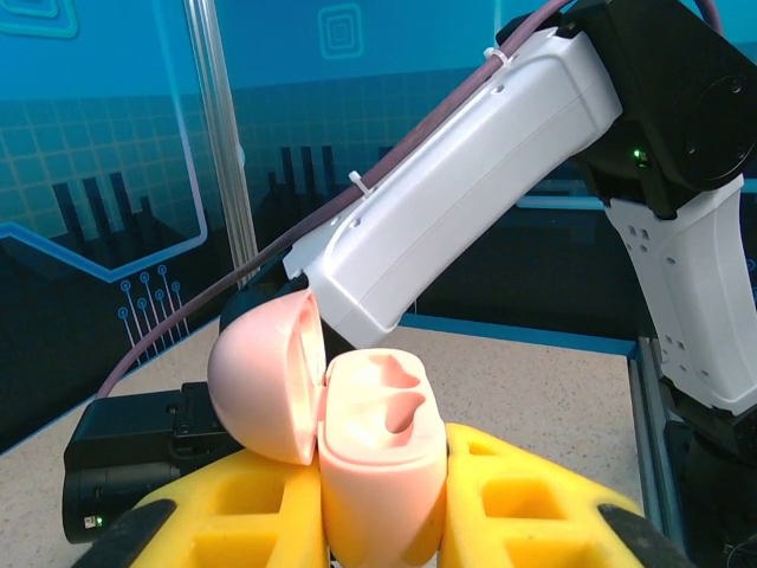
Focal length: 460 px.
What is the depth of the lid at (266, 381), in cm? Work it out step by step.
Actual size ≈ 2.4 cm
Opposite edges: (266, 303), (266, 456)
Size in the image = 456 - 303 = 153 px
Depth = focal length × actual size / size in the image = 460 × 2.4 / 153 = 7.2 cm
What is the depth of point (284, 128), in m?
0.819
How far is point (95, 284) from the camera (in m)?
0.678
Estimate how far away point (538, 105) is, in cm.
21.6
